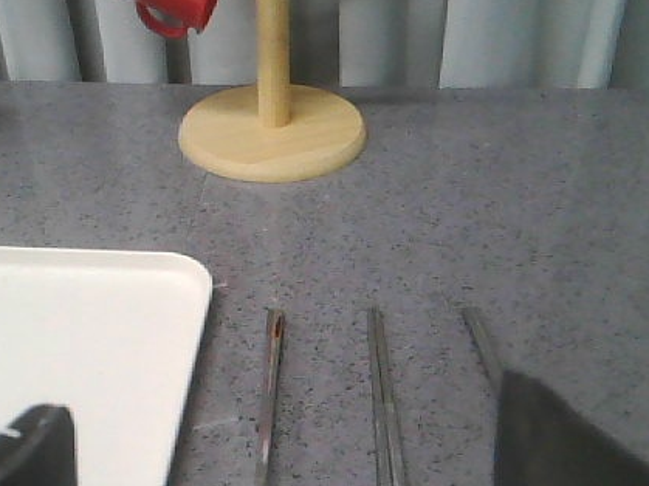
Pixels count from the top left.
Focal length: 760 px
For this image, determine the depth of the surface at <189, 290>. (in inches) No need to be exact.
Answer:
17 in
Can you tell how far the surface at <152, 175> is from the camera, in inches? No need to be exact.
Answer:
22 in
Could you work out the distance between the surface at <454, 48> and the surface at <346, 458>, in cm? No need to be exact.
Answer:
43 cm
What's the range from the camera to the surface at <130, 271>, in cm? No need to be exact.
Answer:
46 cm
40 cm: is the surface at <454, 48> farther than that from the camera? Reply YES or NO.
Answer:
YES
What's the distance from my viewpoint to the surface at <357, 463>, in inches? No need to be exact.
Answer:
14 in
